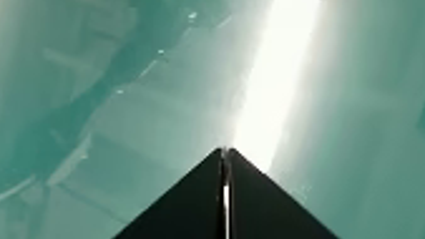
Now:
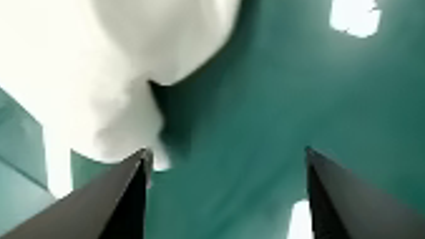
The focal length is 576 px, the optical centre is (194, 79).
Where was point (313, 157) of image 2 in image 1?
on the gripper
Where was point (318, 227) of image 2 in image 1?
on the gripper
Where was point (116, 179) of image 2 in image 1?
on the gripper
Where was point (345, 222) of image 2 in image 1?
on the gripper
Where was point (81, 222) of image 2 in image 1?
on the gripper
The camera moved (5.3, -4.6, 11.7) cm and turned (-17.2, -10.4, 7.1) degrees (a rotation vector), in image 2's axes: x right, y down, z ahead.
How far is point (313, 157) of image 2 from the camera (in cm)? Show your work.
Match in image 1: it moves with the camera, so can't triangulate
Depth by eye ~ 15.7 cm
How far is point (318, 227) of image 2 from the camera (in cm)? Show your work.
Match in image 1: it moves with the camera, so can't triangulate
Depth by eye ~ 15.0 cm
